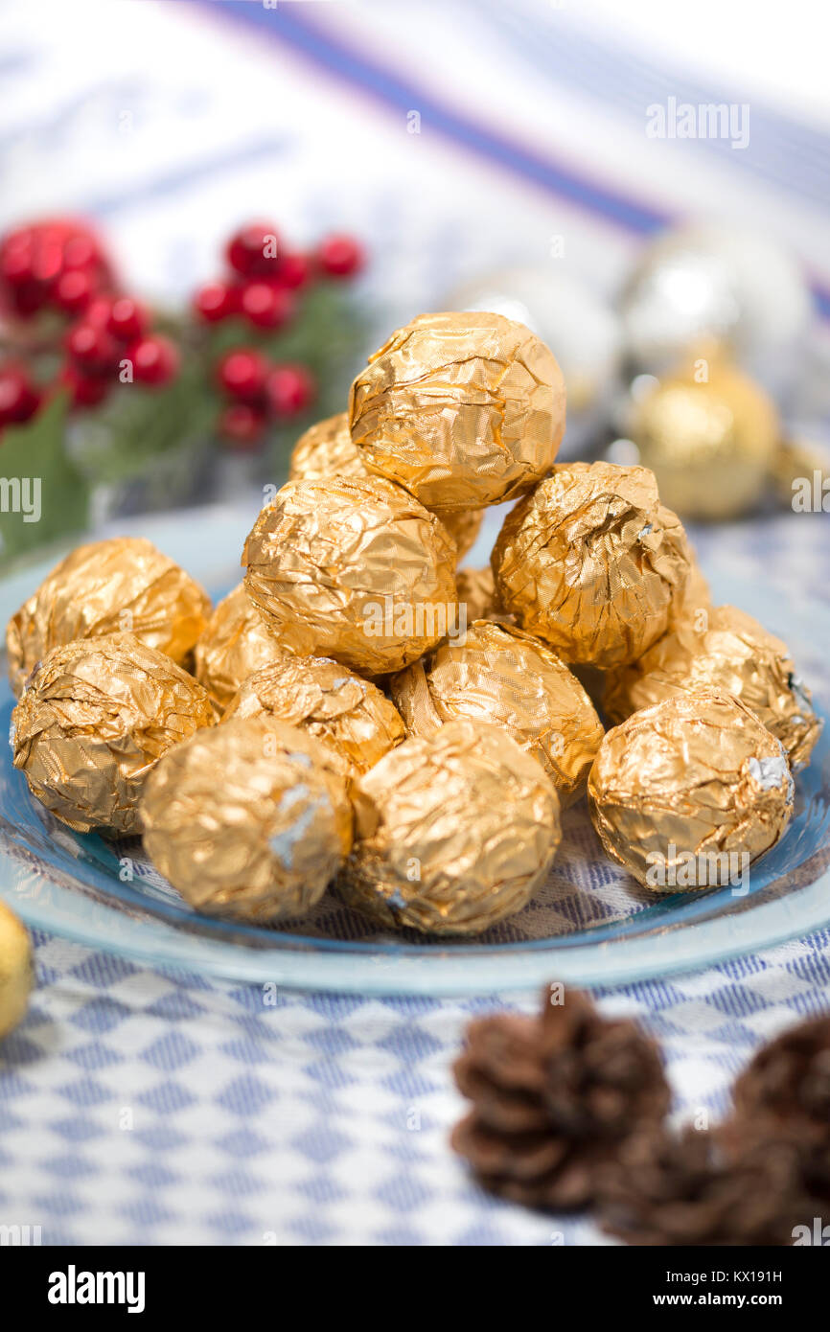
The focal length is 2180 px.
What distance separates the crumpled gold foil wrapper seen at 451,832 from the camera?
Approx. 288mm
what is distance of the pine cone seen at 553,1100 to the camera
Approx. 264mm
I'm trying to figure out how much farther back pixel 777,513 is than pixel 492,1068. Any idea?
Approx. 194mm
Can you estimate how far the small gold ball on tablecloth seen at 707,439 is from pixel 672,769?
Approx. 148mm
